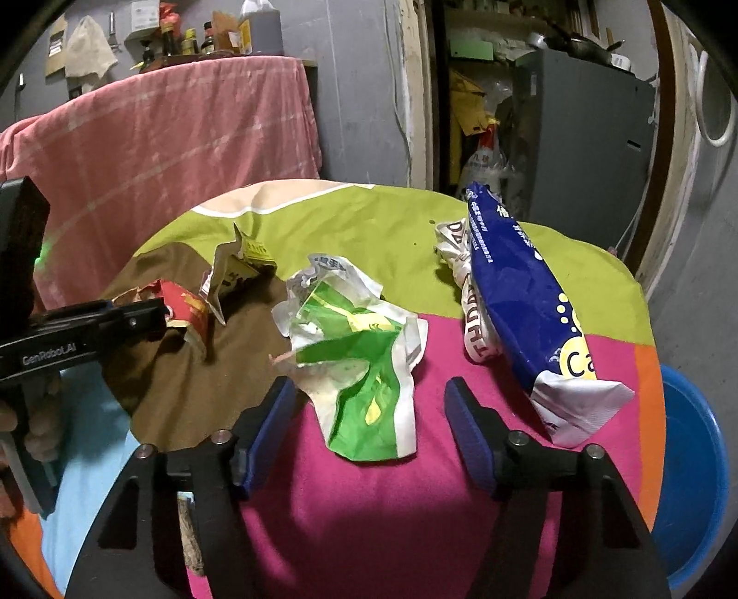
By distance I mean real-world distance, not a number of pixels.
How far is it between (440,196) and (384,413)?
0.264 meters

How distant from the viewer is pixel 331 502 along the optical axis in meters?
0.088

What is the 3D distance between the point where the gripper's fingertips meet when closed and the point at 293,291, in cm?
6.5

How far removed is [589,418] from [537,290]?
0.204 feet

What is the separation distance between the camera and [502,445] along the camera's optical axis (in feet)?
0.230

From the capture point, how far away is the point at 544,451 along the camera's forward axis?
0.209 ft

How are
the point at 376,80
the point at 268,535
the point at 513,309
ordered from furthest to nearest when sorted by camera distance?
the point at 376,80, the point at 513,309, the point at 268,535

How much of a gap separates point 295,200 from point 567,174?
0.944m

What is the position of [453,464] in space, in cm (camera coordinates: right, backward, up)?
(3.4, -9.5, -6.2)

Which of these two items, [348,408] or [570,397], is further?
[348,408]

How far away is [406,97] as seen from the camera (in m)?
0.500

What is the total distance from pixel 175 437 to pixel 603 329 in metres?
0.235

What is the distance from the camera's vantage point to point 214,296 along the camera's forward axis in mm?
155

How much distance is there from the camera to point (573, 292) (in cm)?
14.2

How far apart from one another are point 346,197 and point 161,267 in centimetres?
20.9

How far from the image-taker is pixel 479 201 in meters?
0.148

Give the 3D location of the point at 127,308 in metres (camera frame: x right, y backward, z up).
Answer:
(-0.134, -0.118, -0.001)

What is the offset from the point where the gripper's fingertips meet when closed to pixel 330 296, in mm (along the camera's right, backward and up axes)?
(-19, -12, 42)

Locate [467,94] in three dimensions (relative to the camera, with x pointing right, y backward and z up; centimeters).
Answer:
(52.1, -108.2, 109.2)

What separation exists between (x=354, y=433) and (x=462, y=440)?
0.042 metres

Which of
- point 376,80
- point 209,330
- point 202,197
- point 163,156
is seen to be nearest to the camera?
point 209,330

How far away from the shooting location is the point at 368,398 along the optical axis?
10.7 centimetres

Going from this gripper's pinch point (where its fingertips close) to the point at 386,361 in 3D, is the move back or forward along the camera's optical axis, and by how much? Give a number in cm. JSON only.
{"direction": "back", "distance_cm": 2.3}

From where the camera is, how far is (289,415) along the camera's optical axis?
0.103 m

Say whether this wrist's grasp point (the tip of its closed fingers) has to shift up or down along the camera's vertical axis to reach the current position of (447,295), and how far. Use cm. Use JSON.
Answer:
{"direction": "up", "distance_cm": 4.3}

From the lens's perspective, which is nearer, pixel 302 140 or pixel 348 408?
pixel 348 408

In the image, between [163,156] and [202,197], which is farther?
[202,197]
